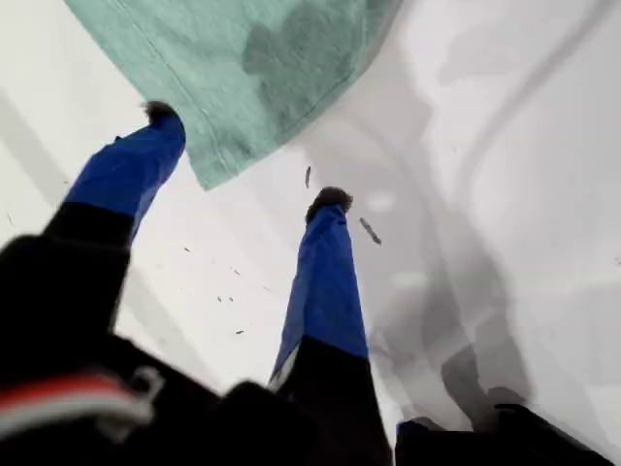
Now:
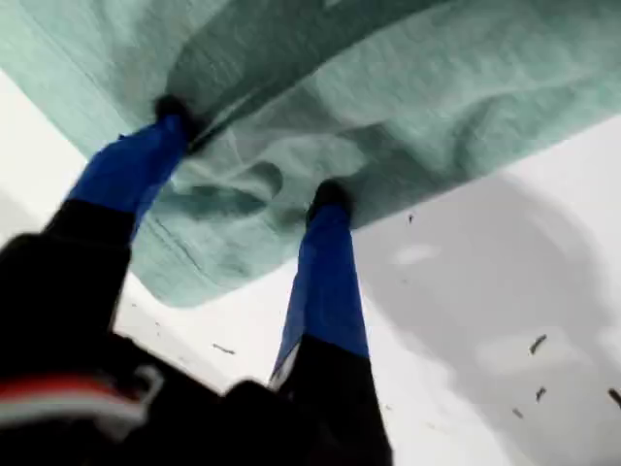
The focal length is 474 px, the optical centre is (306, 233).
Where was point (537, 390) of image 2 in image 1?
hidden
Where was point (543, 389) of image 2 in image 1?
hidden
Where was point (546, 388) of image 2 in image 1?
hidden
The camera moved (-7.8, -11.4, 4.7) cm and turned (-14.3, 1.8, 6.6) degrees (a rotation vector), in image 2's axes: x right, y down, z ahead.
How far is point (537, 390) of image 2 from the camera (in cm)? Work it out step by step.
Match in image 1: hidden, so can't triangulate
Depth: about 16.1 cm
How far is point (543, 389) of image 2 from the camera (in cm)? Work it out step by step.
Match in image 1: hidden, so can't triangulate
Depth: about 15.9 cm
